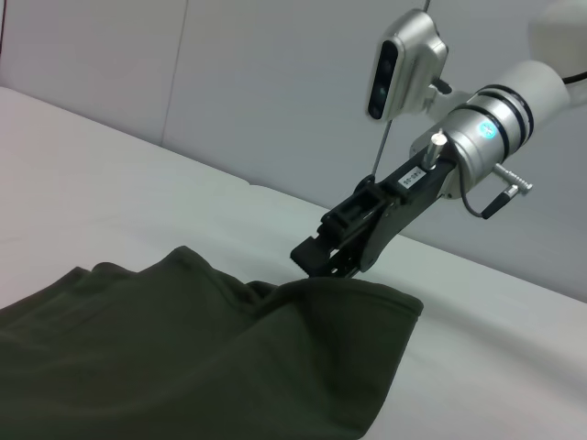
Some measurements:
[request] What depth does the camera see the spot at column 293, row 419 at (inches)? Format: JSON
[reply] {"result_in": 13.9}
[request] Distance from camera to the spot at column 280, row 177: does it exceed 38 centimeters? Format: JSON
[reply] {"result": true}
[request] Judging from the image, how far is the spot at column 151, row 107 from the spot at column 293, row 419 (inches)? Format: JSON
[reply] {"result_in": 29.5}
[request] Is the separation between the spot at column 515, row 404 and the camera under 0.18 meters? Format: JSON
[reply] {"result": false}
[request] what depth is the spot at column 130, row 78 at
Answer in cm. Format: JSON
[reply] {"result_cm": 98.5}
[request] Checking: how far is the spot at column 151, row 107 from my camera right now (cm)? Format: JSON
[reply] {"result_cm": 98.2}
